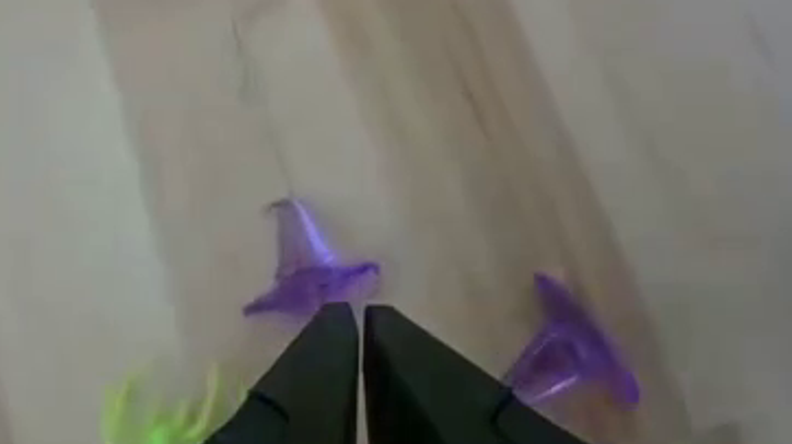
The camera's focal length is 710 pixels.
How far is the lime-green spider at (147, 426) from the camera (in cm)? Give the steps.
Physical size ≈ 2.2 cm
Edges: (100, 432), (218, 419)
Size in pixels = sqrt((218 - 100)^2 + (432 - 419)^2) = 119 px
Distance from the camera = focal length * physical size / size in pixels = 710 * 2.2 / 119 = 13.1 cm
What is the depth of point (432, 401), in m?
0.073
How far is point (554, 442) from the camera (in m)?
0.065
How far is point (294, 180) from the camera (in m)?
0.132
